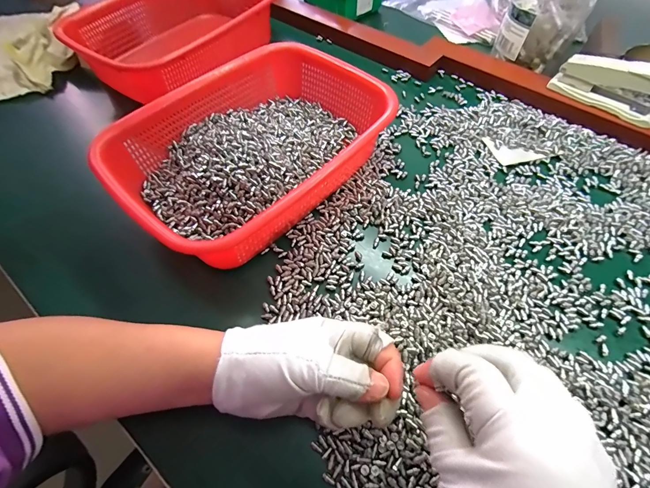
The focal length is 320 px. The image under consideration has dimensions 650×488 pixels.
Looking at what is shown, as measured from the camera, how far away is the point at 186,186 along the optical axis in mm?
336

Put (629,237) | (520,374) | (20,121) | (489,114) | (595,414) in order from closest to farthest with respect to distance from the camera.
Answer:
(520,374) < (595,414) < (629,237) < (489,114) < (20,121)

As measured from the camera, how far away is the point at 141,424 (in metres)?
0.24

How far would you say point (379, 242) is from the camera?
33.6cm

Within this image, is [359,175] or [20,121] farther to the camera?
[20,121]

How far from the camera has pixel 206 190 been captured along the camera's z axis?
0.33m

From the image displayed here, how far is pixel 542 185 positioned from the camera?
14.57 inches

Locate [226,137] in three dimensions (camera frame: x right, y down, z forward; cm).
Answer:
(-10.7, -11.5, 34.8)

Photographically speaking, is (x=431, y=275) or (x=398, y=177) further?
(x=398, y=177)

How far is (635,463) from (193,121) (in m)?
0.51

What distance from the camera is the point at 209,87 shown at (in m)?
0.39

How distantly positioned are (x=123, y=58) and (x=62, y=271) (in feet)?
2.17

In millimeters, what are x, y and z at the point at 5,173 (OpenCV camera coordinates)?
(-624, -139, 631)

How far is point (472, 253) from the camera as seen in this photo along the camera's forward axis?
1.043 feet

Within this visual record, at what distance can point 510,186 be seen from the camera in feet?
1.21

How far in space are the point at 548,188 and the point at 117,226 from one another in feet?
3.25

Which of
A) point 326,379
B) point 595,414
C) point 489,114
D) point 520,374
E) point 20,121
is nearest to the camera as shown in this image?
point 520,374

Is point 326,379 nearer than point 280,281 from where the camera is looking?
Yes

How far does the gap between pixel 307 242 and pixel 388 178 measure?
13.0cm

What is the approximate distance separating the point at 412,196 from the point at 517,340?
175mm

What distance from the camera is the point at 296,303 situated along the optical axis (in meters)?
0.30

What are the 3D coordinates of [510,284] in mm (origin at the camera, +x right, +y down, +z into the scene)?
(175, 38, 303)

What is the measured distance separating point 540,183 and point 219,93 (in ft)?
1.29
